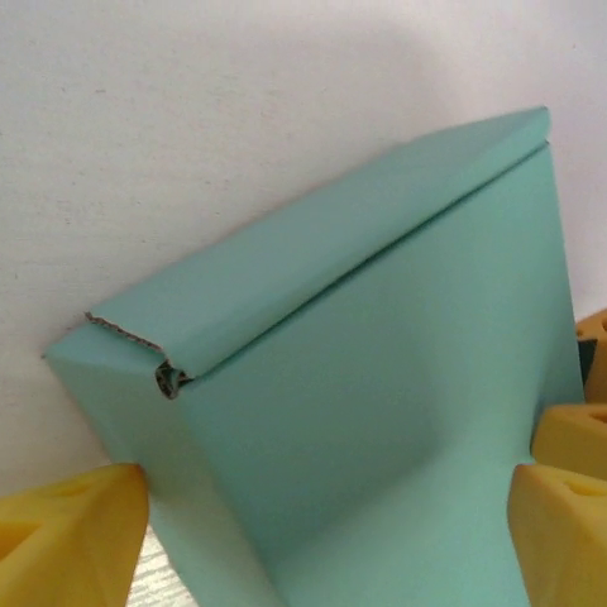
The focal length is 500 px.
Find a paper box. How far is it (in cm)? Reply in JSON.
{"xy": [325, 386], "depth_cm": 7.7}
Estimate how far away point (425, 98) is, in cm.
14.9
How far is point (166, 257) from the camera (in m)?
0.103
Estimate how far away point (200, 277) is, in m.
0.087
